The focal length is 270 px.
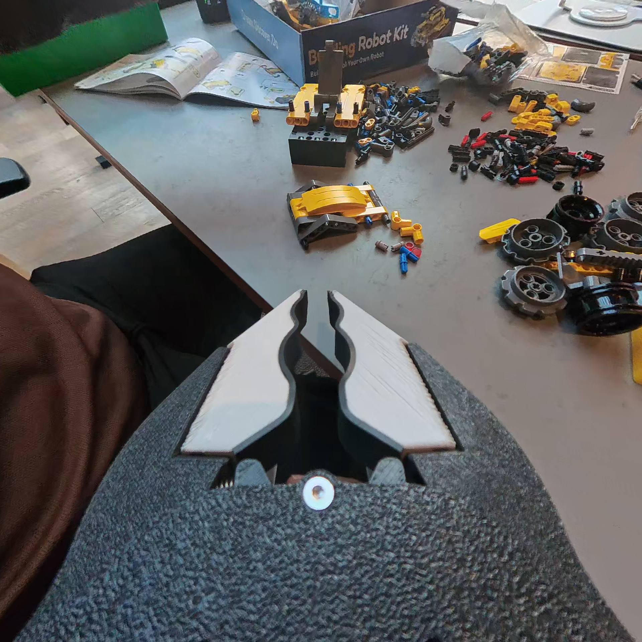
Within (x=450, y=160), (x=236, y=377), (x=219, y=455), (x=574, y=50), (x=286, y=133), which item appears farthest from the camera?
(x=574, y=50)

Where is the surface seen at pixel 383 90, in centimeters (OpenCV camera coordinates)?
(7.7, -28.4, 33.3)

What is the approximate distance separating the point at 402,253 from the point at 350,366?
14.7 centimetres

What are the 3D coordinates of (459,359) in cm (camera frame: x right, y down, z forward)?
(8.8, 2.4, 17.0)

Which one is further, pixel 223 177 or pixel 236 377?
pixel 223 177

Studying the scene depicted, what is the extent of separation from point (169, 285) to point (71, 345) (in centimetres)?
15.0

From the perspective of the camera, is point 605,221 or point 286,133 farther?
point 286,133

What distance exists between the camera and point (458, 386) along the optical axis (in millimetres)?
80

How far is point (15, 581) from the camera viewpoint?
14.9 cm

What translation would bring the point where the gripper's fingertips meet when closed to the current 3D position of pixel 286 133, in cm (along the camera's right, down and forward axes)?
(-4.0, -20.3, 16.0)

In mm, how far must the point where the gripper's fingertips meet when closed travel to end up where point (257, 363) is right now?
73

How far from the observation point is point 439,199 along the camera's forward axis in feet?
0.799

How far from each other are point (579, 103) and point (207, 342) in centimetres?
49.9

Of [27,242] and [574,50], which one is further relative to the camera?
[27,242]

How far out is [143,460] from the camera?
0.199 ft

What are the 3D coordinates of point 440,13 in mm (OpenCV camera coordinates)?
(154, -395, 347)

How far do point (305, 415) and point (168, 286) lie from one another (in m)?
0.241

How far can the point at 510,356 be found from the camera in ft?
0.554

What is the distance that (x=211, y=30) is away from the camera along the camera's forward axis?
49.7 cm

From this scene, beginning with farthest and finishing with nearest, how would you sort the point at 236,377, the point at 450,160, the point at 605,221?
the point at 450,160 > the point at 605,221 > the point at 236,377

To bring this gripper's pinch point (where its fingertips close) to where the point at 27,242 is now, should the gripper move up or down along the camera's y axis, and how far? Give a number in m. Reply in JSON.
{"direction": "up", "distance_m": 0.351}

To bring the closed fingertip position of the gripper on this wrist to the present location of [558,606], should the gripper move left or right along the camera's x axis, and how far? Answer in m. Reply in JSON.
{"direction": "right", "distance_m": 0.035}

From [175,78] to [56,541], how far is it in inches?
19.53

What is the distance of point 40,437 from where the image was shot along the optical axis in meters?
0.168

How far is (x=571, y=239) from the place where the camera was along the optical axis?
21.0 centimetres

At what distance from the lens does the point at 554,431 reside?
0.482 ft

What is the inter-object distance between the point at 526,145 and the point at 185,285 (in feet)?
1.329
